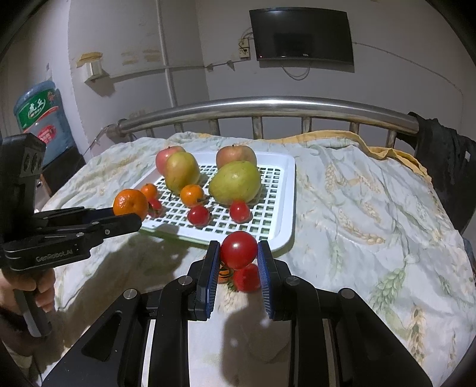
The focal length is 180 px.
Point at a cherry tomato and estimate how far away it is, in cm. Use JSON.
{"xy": [240, 214], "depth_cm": 25.2}
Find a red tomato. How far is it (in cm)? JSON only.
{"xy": [245, 278], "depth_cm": 18.0}
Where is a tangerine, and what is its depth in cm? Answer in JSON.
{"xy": [129, 200], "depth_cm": 16.1}
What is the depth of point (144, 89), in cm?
81.2
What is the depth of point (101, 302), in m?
0.17
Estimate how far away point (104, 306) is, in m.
0.16
